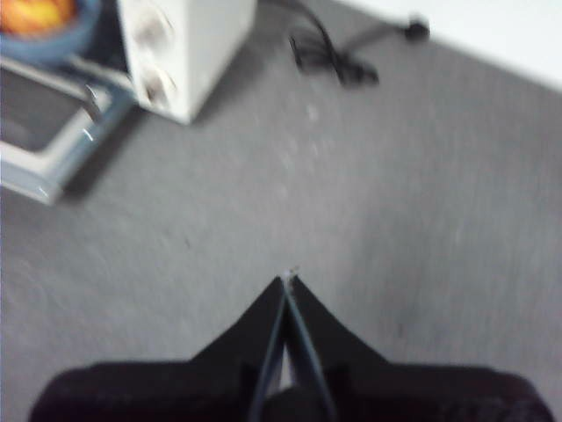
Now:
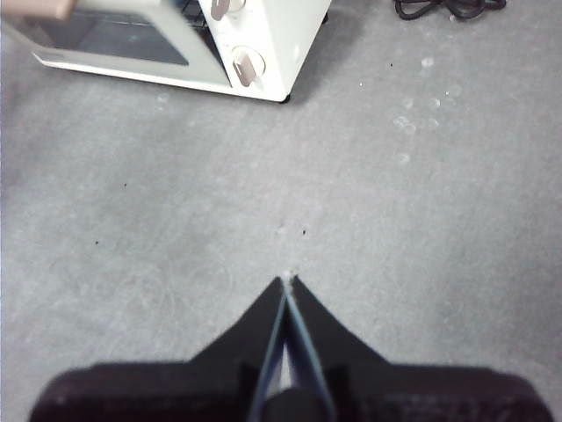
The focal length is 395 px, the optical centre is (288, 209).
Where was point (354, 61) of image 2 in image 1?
[253, 95]
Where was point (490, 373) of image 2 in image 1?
on the gripper
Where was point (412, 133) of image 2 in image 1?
[293, 171]
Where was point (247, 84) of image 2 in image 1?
[154, 102]
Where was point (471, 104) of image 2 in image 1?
[340, 156]
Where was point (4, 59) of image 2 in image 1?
out of view
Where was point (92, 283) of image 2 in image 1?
out of view
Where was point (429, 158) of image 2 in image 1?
[303, 195]
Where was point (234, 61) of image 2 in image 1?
[145, 80]
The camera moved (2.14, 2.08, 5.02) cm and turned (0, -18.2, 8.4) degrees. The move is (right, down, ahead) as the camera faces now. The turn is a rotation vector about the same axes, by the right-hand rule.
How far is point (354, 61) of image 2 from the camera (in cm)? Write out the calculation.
Match in image 1: (253, 95)
Lens distortion: small
Corrected for the turn = (253, 95) rotated by (0, 18.2, -8.4) degrees = (363, 90)
Disparity in y = 90 - 61 = 29 px
Pixels from centre = 90 - 209 = -119 px
Depth = (focal length × move down - pixels from centre × move ahead) / disparity = (395 × 2.08 - (-119) × 5.02) / 29 = (821.6 - (-597.38)) / 29 = 1418.98 / 29 = 48.9 cm
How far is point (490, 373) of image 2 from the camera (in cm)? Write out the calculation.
Match in image 1: it moves with the camera, so can't triangulate
Depth by eye ≈ 5.8 cm
